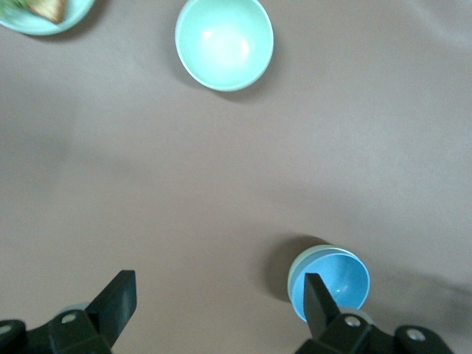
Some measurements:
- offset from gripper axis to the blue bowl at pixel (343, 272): Right by 7.6 inches / down by 5.0 inches.
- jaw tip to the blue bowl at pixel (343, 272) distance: 15.7 inches.
